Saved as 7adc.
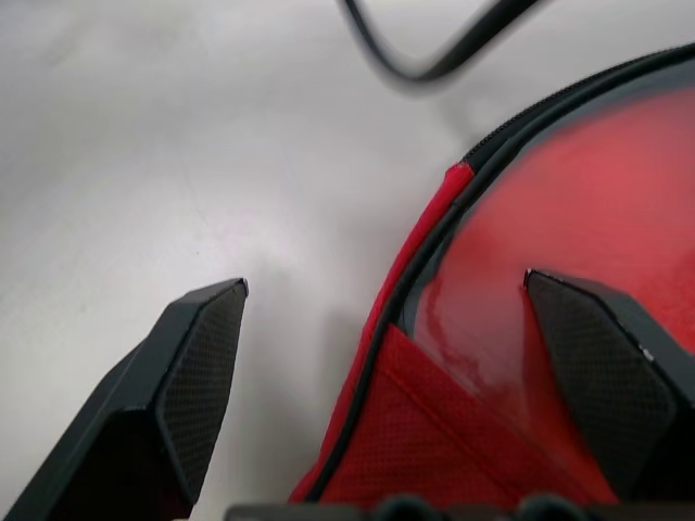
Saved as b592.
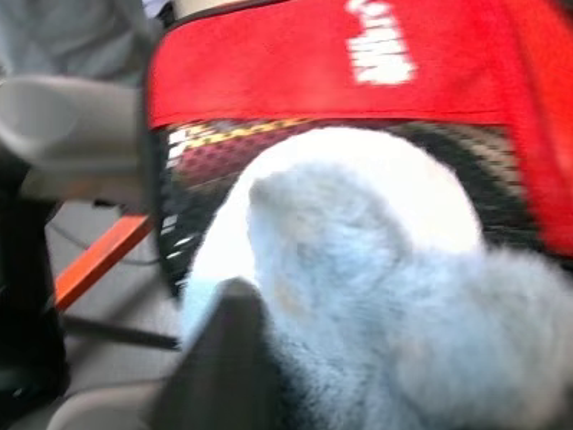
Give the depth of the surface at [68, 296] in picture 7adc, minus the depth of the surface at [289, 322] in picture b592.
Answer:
61 mm
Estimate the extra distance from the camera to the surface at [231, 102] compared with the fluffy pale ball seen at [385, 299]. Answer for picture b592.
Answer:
115 mm
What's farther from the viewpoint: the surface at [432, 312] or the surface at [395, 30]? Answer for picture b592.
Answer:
The surface at [395, 30]
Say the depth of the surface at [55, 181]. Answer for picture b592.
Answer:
385 mm
